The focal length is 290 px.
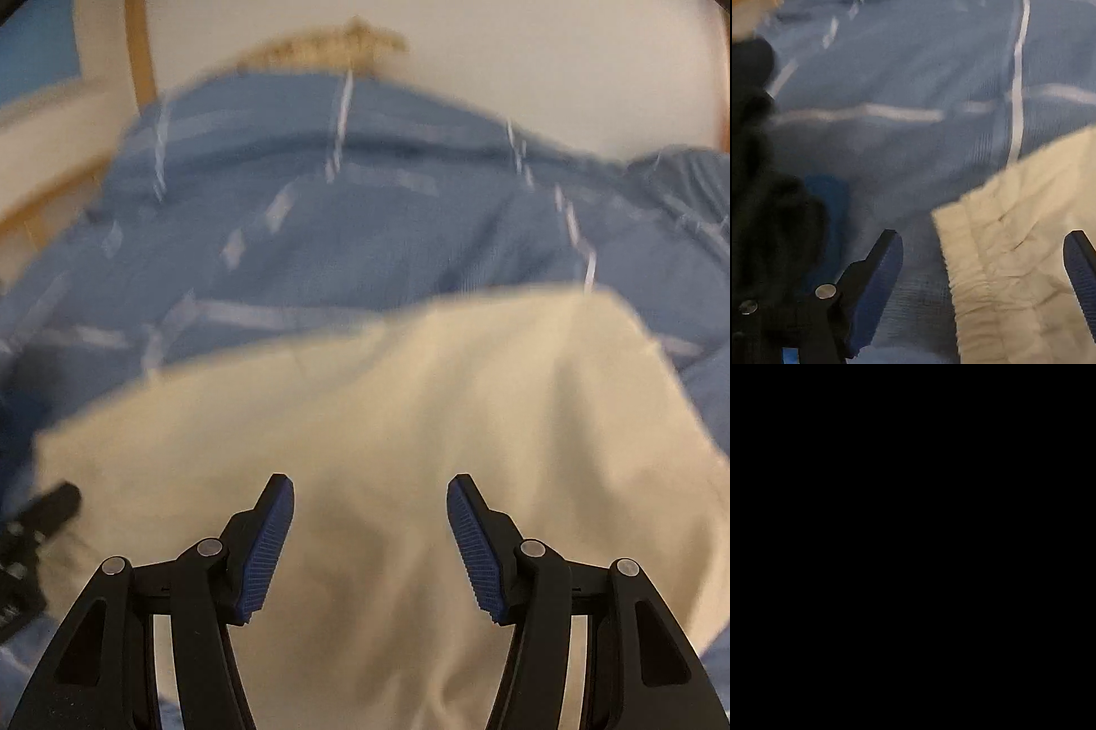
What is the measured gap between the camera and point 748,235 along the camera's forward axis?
109 mm

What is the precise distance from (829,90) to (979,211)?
236 millimetres

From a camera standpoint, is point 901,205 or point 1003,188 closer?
point 1003,188

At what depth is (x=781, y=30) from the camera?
50.3 centimetres

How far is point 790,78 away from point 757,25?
0.469 meters

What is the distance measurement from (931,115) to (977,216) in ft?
0.397

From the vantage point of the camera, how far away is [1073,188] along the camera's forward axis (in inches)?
6.20

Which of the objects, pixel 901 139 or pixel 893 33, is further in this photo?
pixel 893 33

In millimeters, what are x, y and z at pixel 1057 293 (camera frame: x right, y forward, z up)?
(65, 118, -55)

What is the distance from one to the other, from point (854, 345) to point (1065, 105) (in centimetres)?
22.6

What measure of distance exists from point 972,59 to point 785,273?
0.255 m

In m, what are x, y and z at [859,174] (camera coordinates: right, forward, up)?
(-0.045, 0.233, 0.006)

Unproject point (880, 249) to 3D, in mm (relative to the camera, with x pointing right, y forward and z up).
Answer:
(-13, 106, -25)

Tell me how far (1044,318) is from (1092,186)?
9.1 cm

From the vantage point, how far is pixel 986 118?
0.225 meters

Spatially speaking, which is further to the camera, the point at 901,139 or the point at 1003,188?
the point at 901,139

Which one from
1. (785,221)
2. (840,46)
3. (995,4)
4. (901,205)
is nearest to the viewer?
(785,221)

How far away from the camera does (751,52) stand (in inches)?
5.75

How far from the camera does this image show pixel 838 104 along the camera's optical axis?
29.2 centimetres

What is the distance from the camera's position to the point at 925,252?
0.573 feet

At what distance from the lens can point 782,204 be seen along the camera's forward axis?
13.2cm

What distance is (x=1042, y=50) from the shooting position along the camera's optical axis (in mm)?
258

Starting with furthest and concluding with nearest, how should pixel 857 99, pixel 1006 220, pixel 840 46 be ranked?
pixel 840 46 > pixel 857 99 > pixel 1006 220
